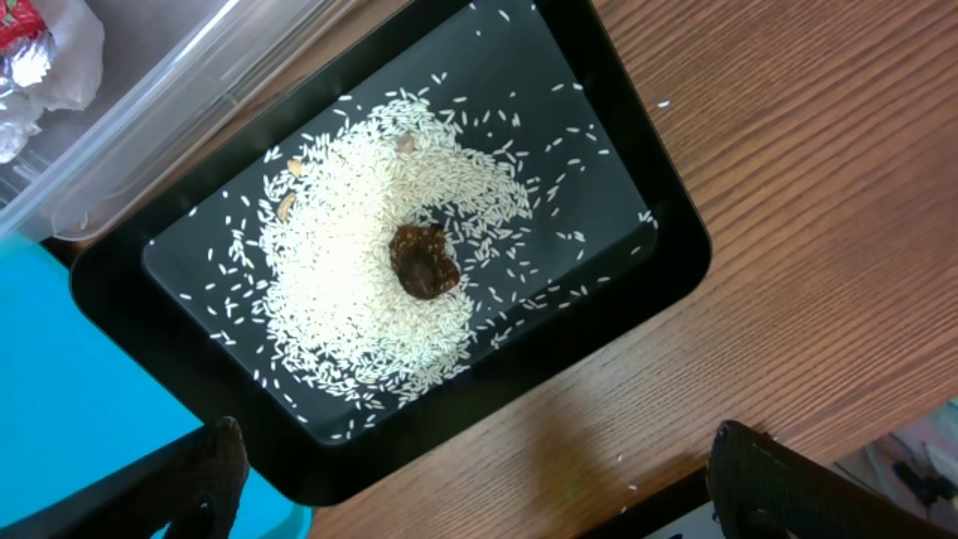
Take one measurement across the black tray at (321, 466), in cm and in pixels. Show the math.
Physical size ≈ 27.3 cm
Edges: (161, 383), (635, 97)
Size in pixels = √((635 − 161)² + (383 − 97)²) = 554 px
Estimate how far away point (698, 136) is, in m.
0.267
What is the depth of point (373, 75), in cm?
24.0
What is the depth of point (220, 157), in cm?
22.8
